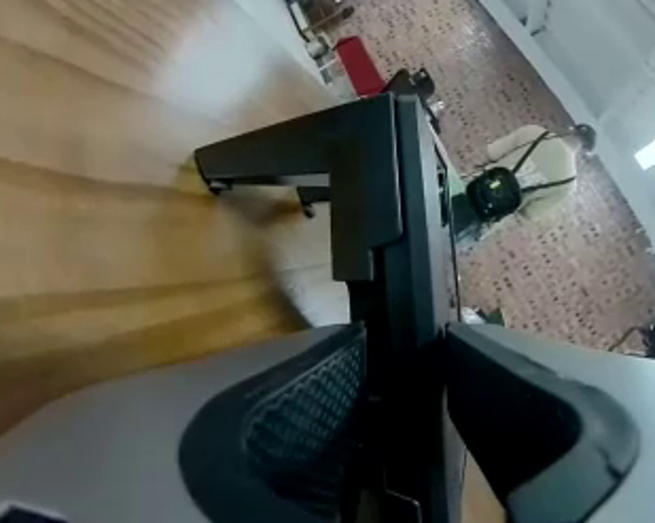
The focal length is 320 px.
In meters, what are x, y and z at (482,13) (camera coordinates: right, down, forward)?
(1.822, -3.003, 2.805)

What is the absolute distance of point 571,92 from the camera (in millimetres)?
2467

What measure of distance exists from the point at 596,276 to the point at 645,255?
603mm

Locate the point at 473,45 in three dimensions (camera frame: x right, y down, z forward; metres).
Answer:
(1.672, -2.514, 2.905)

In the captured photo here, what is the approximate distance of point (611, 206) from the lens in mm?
2460

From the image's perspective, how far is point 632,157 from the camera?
2.266 meters

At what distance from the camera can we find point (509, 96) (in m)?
2.801

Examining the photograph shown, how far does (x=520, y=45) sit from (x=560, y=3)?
2.459 ft

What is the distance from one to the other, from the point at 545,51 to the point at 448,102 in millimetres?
1454

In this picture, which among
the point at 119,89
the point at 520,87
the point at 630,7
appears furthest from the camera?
the point at 520,87

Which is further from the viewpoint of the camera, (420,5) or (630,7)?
(420,5)

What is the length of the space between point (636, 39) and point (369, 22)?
10.701 ft

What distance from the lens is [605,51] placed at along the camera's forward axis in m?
1.792

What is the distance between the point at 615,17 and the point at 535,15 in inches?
47.69

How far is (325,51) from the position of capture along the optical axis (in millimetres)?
3599

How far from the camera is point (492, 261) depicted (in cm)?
304.1

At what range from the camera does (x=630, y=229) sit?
2398 mm

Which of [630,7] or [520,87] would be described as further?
[520,87]

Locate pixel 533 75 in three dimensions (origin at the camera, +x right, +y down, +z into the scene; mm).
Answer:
(2277, -2003, 2651)

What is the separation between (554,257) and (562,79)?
6.668ft

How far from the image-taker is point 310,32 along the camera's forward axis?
3.657 meters

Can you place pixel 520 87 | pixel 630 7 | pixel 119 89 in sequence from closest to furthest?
pixel 119 89 < pixel 630 7 < pixel 520 87
